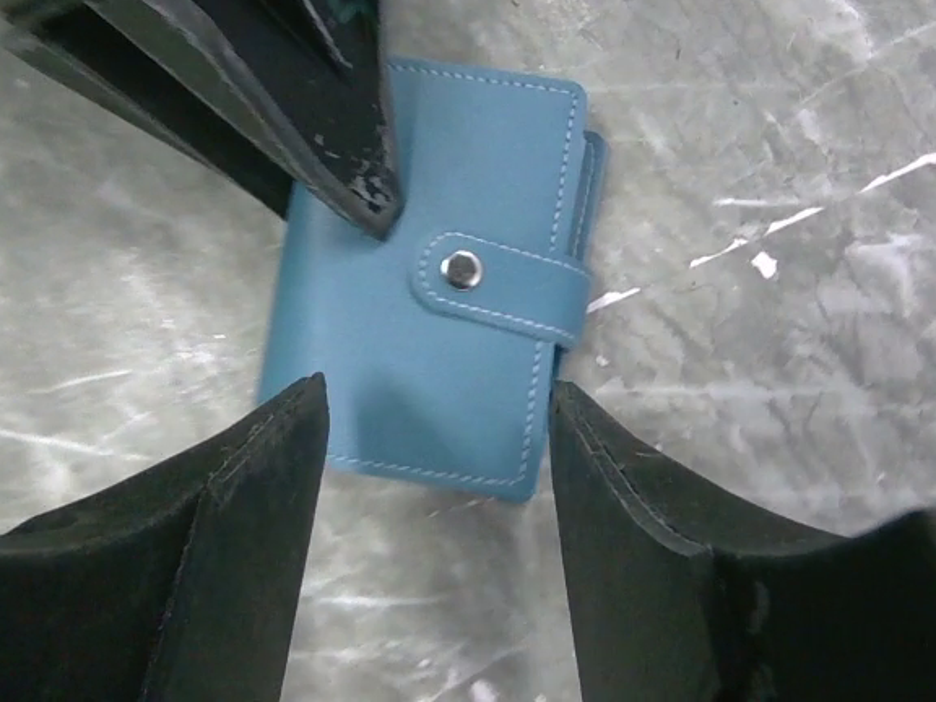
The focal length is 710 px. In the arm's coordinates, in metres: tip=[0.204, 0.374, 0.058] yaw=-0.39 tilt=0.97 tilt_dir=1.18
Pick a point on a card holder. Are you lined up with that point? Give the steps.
Card holder: pixel (431, 316)
Going straight down, the gripper lands at: (437, 395)
Error right in the image ≈ -0.002 m
Error up in the image ≈ 0.020 m
Image right, in the arm's axes = (cos(yaw), sin(yaw)) = (cos(-0.39), sin(-0.39)) = (0.925, -0.380)
Image up, in the arm's axes = (-sin(yaw), cos(yaw)) = (0.380, 0.925)
Move = error right × image right + error up × image up = -0.002 × (0.925, -0.380) + 0.020 × (0.380, 0.925) = (0.006, 0.019) m
New position = tip + move = (0.204, 0.374) + (0.006, 0.019) = (0.210, 0.393) m
Distance to move = √(0.006² + 0.019²) = 0.01992 m
Lined up (within 0.02 m)? 0.01992 < 0.02, so yes
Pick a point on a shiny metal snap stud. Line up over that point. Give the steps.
Shiny metal snap stud: pixel (460, 267)
Going straight down, the gripper lands at: (437, 395)
Error right in the image ≈ 0.005 m
Error up in the image ≈ 0.031 m
Image right, in the arm's axes = (cos(yaw), sin(yaw)) = (cos(-0.39), sin(-0.39)) = (0.925, -0.380)
Image up, in the arm's axes = (-sin(yaw), cos(yaw)) = (0.380, 0.925)
Move = error right × image right + error up × image up = 0.005 × (0.925, -0.380) + 0.031 × (0.380, 0.925) = (0.016, 0.027) m
New position = tip + move = (0.204, 0.374) + (0.016, 0.027) = (0.220, 0.401) m
Distance to move = √(0.016² + 0.027²) = 0.031 m
Already lined up (within 0.02 m)? 0.031 ≥ 0.02, so no
